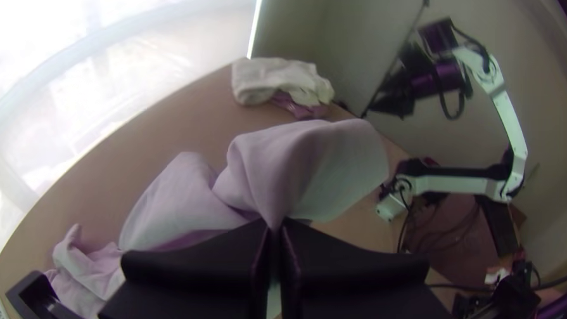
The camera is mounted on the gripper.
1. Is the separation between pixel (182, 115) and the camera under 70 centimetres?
yes
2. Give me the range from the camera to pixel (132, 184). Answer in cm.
38.1 centimetres
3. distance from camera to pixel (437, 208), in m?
0.741 metres
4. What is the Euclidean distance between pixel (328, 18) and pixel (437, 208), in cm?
161.5 centimetres
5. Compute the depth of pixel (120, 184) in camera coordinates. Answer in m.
0.373 metres
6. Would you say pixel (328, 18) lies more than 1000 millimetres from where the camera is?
yes
